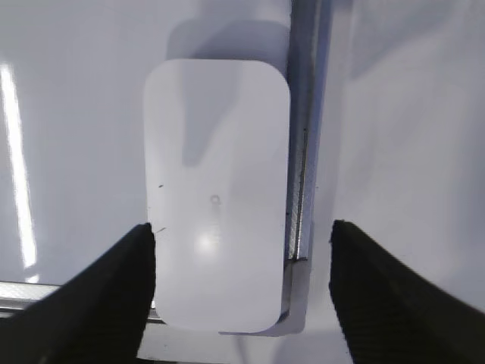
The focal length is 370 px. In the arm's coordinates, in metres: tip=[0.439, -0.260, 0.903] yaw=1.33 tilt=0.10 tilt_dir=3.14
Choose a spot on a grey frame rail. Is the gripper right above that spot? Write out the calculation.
Grey frame rail: at (302, 152)
Spot straight below the gripper: (241, 194)
Offset right in the image ≈ 0.031 m
Offset up in the image ≈ 0.011 m
Image right, in the arm's axes = (cos(yaw), sin(yaw)) = (cos(1.33), sin(1.33)) = (0.238, 0.971)
Image up, in the arm's axes = (-sin(yaw), cos(yaw)) = (-0.971, 0.238)
Move = offset right × image right + offset up × image up = 0.031 × (0.238, 0.971) + 0.011 × (-0.971, 0.238) = (-0.003, 0.033) m
Goal = tip + move = (0.439, -0.260) + (-0.003, 0.033) = (0.436, -0.227) m
Length of the move = √((-0.003)² + 0.033²) = 0.033 m
Lined up (within 0.02 m)? 0.033 ≥ 0.02, so no
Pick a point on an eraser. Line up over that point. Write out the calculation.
Eraser: at (218, 194)
Spot straight below the gripper: (241, 194)
Offset right in the image ≈ -0.010 m
Offset up in the image ≈ 0.000 m
Image right, in the arm's axes = (cos(yaw), sin(yaw)) = (cos(1.33), sin(1.33)) = (0.238, 0.971)
Image up, in the arm's axes = (-sin(yaw), cos(yaw)) = (-0.971, 0.238)
Move = offset right × image right + offset up × image up = -0.010 × (0.238, 0.971) + 0.000 × (-0.971, 0.238) = (-0.002, -0.010) m
Goal = tip + move = (0.439, -0.260) + (-0.002, -0.010) = (0.437, -0.270) m
Length of the move = √((-0.002)² + (-0.010)²) = 0.010 m
Lined up before moving (within 0.02 m)? 0.010 < 0.02, so yes
